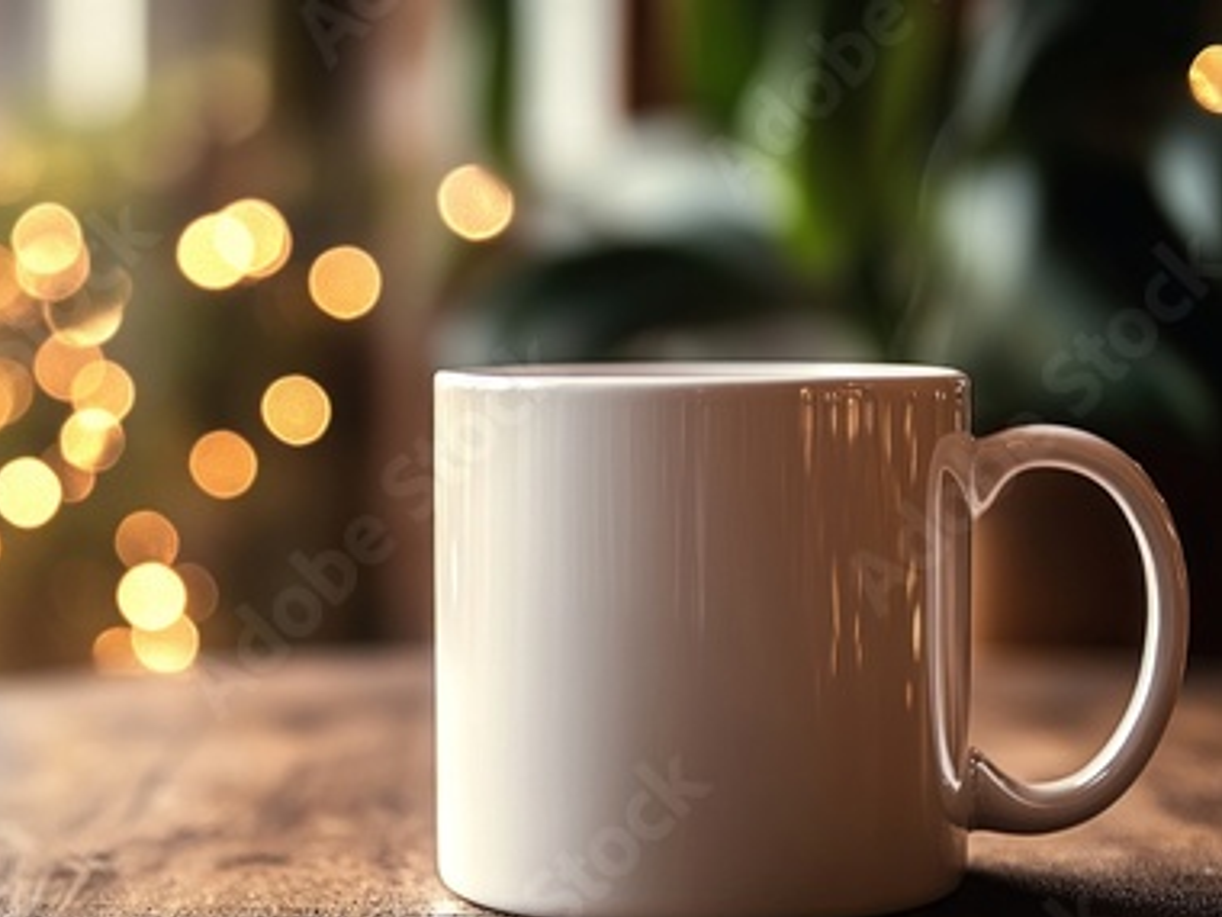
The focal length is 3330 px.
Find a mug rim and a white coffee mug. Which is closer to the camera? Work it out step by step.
Mug rim: at (699, 371), depth ≈ 55.6 cm
White coffee mug: at (738, 641), depth ≈ 49.3 cm
Comparison: 49.3 < 55.6
Closer to the camera: white coffee mug
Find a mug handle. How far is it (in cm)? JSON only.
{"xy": [1159, 645], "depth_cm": 51.3}
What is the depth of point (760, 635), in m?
0.494
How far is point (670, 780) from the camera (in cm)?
49.5
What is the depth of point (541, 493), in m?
0.502
